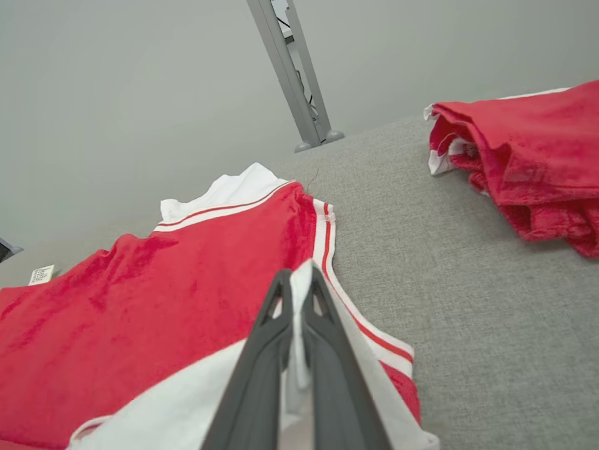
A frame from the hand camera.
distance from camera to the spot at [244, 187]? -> approx. 35.4 cm
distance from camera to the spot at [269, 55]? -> approx. 59.4 cm
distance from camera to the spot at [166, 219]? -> approx. 34.0 cm
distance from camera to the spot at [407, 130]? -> approx. 35.0 cm
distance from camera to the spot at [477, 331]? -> approx. 15.7 cm
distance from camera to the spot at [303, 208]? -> approx. 26.4 cm
